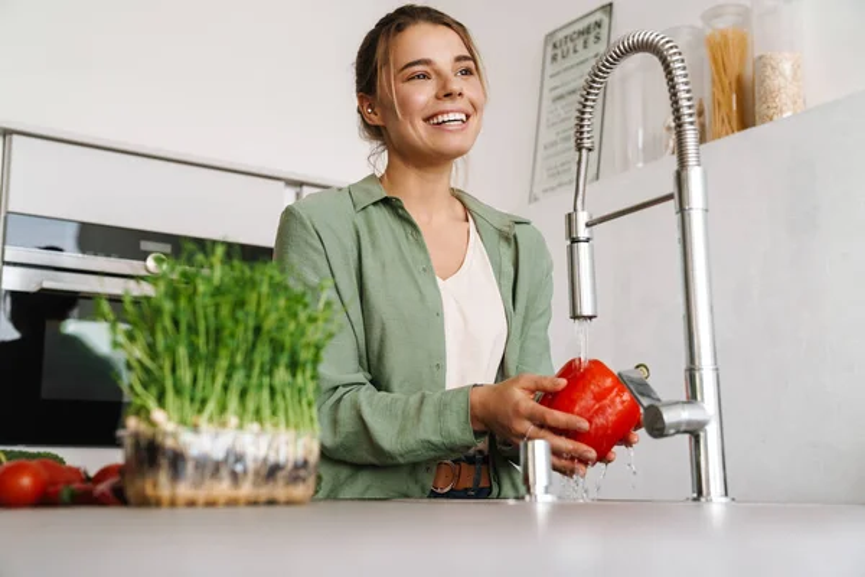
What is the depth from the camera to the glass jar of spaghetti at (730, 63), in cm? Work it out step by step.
Edge pixels: (724, 3), (733, 133)
Actual size across the view ≈ 30.5 cm
Size in pixels = √((733 − 724)² + (133 − 3)²) = 130 px
Focal length ≈ 990 px
Depth = focal length × actual size ÷ size in pixels = 990 × 30.5 ÷ 130 = 232.3 cm
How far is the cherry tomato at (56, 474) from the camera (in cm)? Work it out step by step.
Edge pixels: (33, 461), (84, 480)
Actual size across the view ≈ 4.2 cm
Size in pixels = √((84 − 33)² + (480 − 461)²) = 54 px
Depth = focal length × actual size ÷ size in pixels = 990 × 4.2 ÷ 54 = 77.0 cm
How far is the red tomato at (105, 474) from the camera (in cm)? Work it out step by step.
Edge pixels: (91, 478), (123, 467)
Actual size across the view ≈ 2.5 cm
Size in pixels = √((123 − 91)² + (478 − 467)²) = 34 px
Depth = focal length × actual size ÷ size in pixels = 990 × 2.5 ÷ 34 = 72.8 cm
